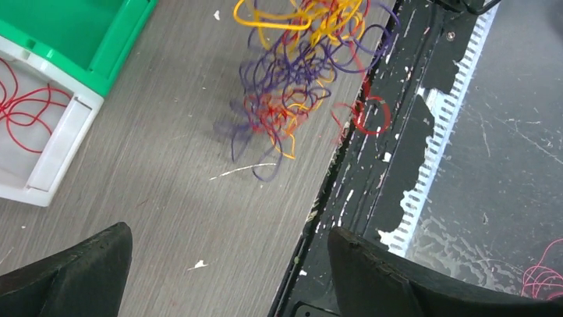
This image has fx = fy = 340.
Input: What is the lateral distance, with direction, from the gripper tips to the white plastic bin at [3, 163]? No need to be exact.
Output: 23 cm to the left
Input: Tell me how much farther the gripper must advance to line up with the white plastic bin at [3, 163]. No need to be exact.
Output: 16 cm
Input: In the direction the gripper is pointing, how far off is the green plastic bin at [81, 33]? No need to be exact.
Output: 27 cm
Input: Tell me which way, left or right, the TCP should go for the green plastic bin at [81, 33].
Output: Left
